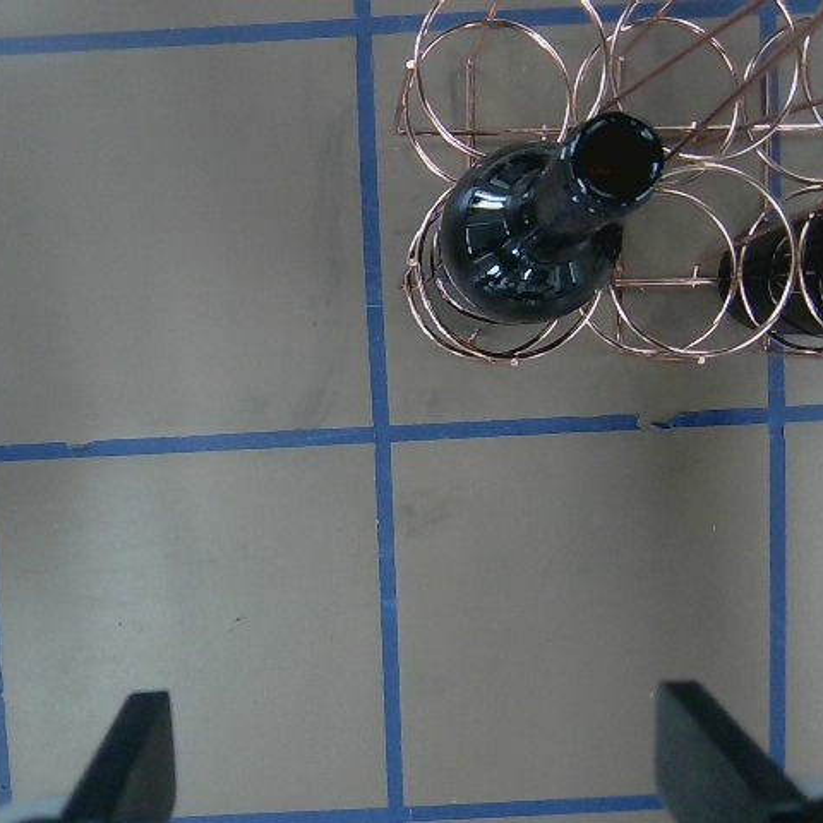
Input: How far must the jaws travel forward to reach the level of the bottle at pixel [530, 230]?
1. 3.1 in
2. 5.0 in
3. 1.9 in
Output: 2
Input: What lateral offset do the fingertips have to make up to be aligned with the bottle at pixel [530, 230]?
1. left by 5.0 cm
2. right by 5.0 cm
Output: 2
